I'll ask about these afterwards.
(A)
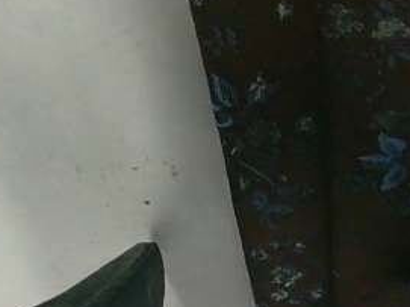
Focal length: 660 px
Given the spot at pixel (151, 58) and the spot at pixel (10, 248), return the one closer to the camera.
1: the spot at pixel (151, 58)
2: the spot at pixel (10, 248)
1: the spot at pixel (151, 58)
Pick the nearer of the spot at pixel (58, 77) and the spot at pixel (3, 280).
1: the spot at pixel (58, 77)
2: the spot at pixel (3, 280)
1: the spot at pixel (58, 77)
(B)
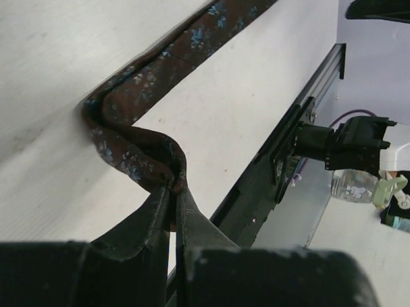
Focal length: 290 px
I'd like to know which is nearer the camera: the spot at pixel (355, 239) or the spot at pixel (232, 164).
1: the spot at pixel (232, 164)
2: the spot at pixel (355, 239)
1: the spot at pixel (232, 164)
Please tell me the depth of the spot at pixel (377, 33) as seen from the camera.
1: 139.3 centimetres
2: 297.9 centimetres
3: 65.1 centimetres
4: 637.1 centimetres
3: 65.1 centimetres
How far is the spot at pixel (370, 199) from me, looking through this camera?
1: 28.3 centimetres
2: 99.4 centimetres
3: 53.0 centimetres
2: 99.4 centimetres
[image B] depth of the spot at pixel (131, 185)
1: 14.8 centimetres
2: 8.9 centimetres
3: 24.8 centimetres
3: 24.8 centimetres
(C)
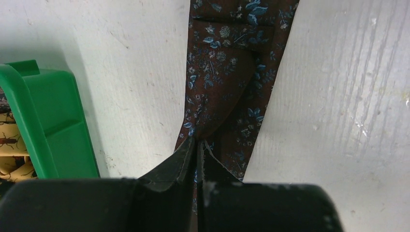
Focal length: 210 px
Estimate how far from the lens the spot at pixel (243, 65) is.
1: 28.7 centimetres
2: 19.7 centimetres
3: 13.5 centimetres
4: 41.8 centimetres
3: 13.5 centimetres
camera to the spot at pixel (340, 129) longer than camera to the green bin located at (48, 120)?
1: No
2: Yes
1: No
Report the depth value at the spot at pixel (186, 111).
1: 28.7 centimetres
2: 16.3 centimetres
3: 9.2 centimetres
2: 16.3 centimetres
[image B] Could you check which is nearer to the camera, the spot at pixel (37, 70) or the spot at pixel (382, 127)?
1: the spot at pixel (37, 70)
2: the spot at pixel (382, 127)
1: the spot at pixel (37, 70)
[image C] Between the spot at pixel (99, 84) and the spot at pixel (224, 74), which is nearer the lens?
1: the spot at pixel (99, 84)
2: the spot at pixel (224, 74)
2: the spot at pixel (224, 74)
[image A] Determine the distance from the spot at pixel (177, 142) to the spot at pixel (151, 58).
2.0 centimetres
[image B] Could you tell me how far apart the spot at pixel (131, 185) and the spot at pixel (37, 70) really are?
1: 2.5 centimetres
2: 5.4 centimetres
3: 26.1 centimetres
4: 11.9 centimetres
4: 11.9 centimetres
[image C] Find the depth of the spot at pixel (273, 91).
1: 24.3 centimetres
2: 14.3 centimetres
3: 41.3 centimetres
2: 14.3 centimetres
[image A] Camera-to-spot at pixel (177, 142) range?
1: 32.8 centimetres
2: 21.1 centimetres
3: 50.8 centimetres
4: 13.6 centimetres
4: 13.6 centimetres
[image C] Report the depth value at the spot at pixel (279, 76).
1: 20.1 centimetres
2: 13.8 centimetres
2: 13.8 centimetres
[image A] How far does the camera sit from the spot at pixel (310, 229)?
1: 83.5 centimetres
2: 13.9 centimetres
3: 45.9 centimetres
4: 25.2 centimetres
2: 13.9 centimetres
